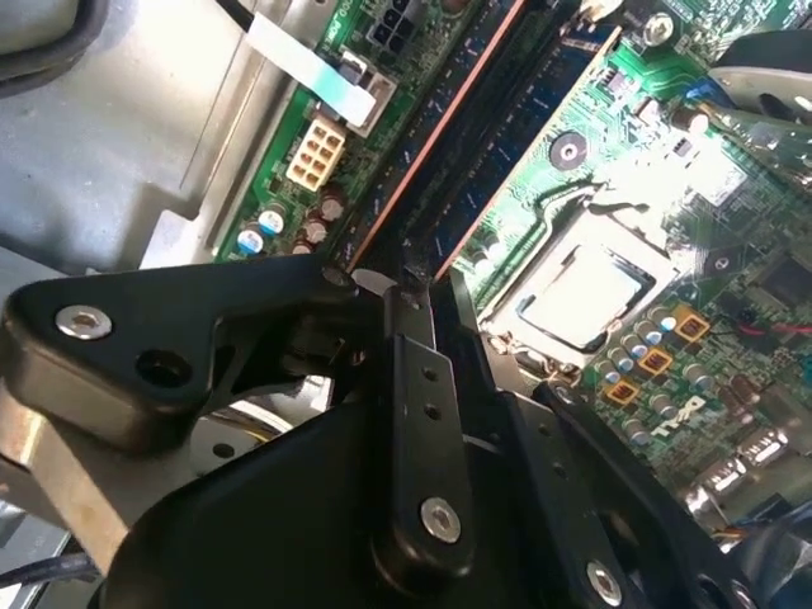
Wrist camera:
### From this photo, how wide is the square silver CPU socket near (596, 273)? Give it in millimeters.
About 57 millimeters.

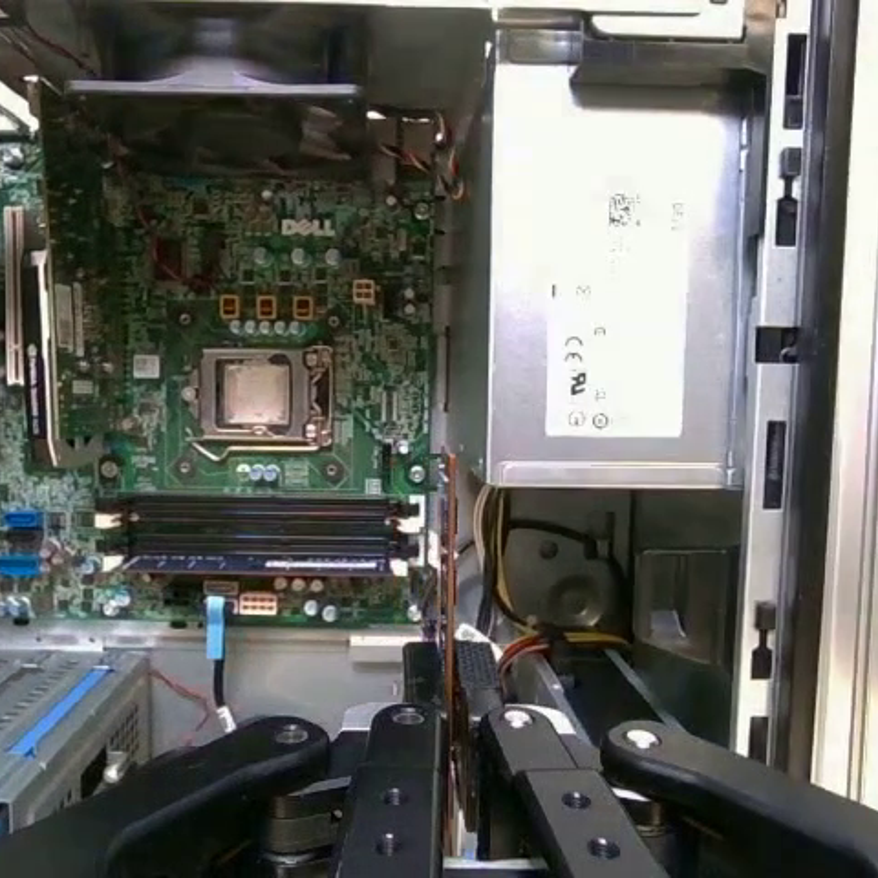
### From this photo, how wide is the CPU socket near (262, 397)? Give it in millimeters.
About 47 millimeters.

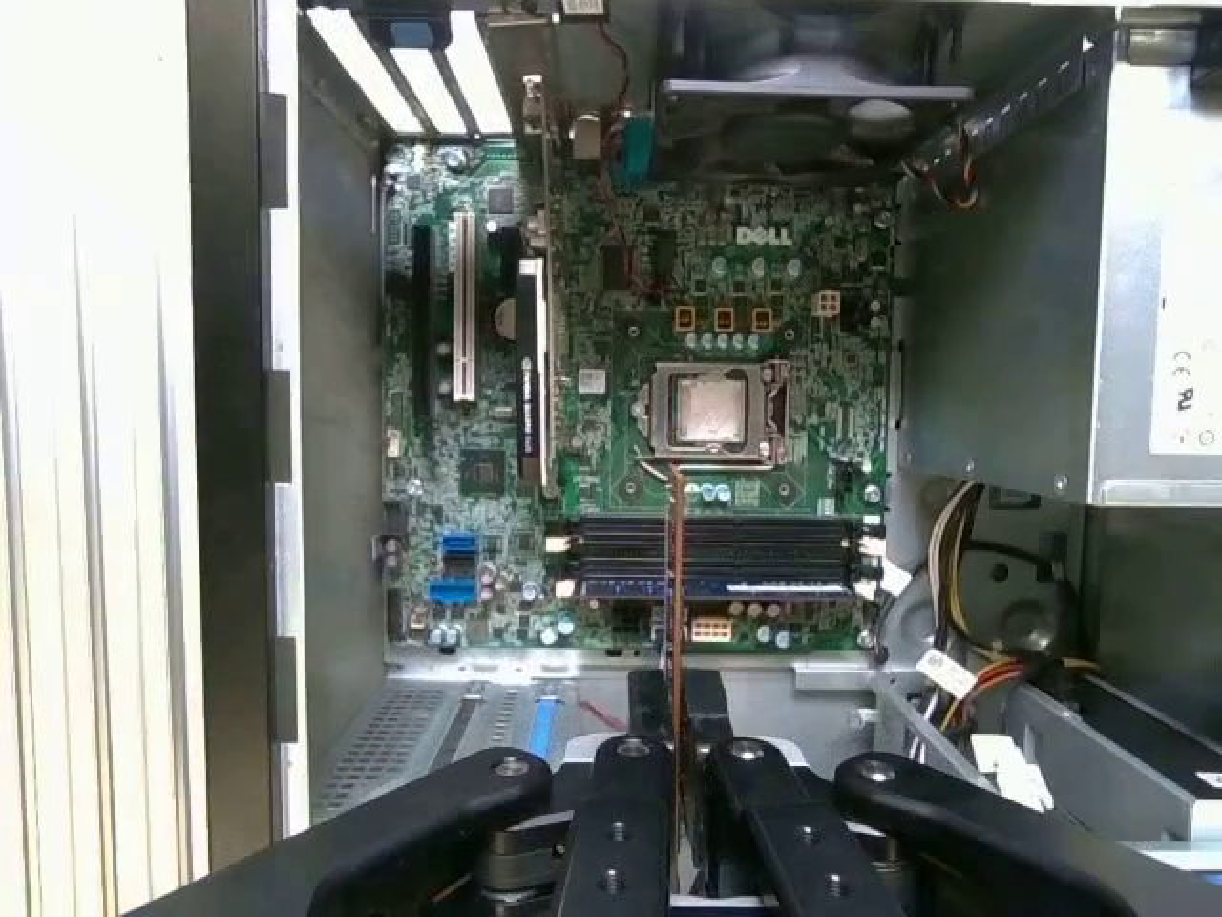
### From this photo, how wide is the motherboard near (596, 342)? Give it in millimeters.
About 245 millimeters.

